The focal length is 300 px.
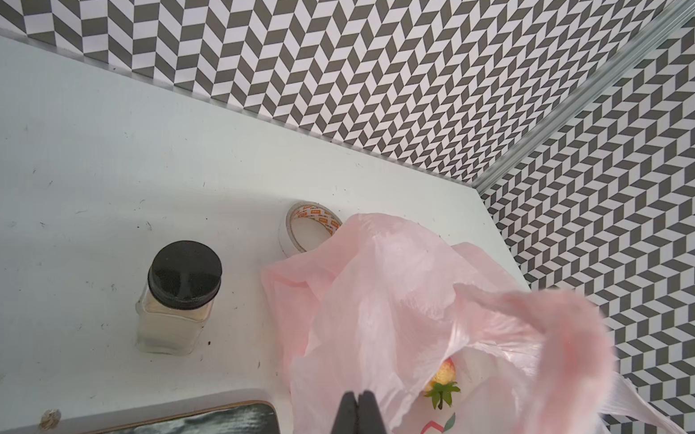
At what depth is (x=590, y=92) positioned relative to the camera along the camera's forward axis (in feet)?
2.159

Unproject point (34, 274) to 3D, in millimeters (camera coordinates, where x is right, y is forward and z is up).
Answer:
(-250, 235, -44)

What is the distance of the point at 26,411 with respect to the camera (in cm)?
19.2

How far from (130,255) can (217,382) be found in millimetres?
138

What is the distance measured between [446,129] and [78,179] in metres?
0.615

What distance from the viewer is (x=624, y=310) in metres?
0.591

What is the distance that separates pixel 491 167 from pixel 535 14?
1.165 feet

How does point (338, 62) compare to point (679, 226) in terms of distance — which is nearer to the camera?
point (338, 62)

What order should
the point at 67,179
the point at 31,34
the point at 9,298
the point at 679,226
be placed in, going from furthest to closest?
the point at 679,226, the point at 31,34, the point at 67,179, the point at 9,298

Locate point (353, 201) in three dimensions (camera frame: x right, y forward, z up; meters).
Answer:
(0.012, 0.500, 0.022)

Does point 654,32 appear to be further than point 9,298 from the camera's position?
Yes

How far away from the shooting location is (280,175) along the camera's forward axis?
43.7 centimetres

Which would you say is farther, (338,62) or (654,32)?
(654,32)

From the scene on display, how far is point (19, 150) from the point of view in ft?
0.928

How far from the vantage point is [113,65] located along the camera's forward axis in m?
0.402

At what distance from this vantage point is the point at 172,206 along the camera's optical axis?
0.332m

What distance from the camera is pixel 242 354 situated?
0.928 feet

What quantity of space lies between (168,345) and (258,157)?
0.265 m

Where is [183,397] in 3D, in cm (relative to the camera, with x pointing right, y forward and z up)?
(-13.6, 24.0, -14.1)

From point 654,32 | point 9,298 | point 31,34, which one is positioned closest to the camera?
point 9,298

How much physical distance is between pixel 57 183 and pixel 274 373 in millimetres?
267

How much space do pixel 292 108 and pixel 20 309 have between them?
41.3 centimetres

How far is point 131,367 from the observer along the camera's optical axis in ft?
0.762
